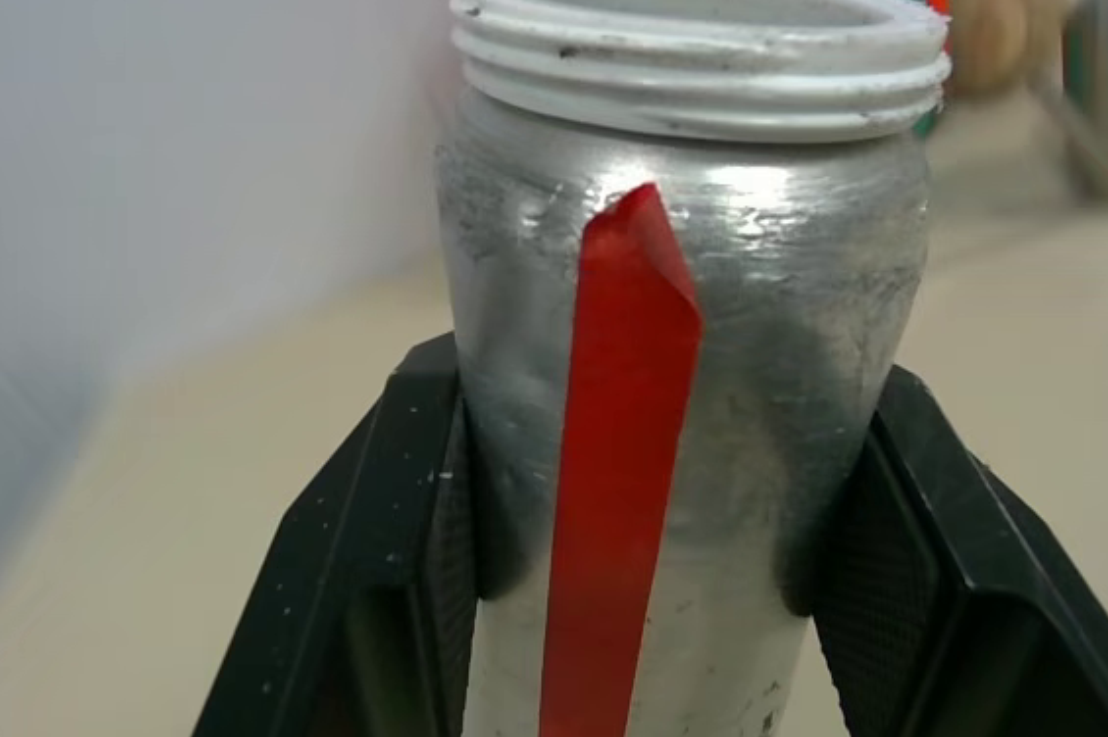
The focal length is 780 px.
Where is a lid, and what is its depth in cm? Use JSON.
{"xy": [691, 48], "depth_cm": 5.6}
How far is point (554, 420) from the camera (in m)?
0.06
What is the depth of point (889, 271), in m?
0.06
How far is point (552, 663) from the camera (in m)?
0.07
